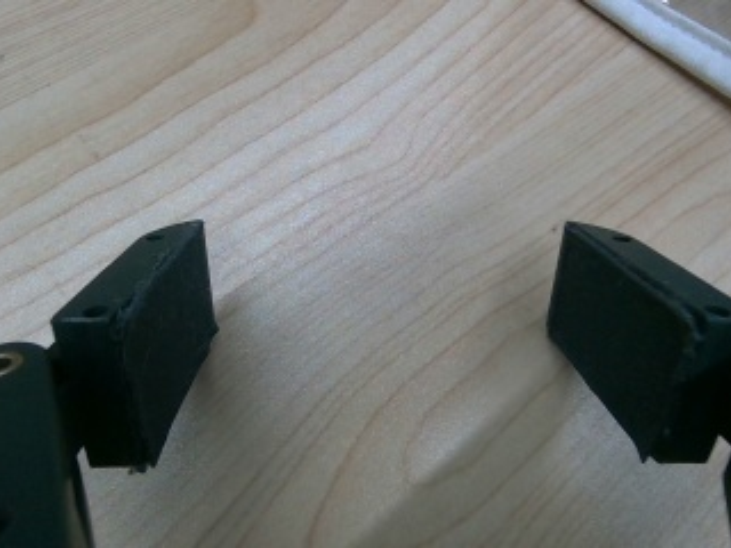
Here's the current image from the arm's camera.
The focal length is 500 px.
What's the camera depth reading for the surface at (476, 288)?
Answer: 10.7 centimeters
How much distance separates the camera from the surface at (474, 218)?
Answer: 11.5 centimeters
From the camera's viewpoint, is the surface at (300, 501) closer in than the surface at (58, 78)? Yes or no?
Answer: yes
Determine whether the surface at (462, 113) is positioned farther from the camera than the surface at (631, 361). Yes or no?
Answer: yes
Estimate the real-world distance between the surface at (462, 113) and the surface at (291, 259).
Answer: 5.9 centimeters
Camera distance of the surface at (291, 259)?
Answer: 10.9 centimeters
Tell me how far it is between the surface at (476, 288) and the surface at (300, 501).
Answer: 5.5 centimeters
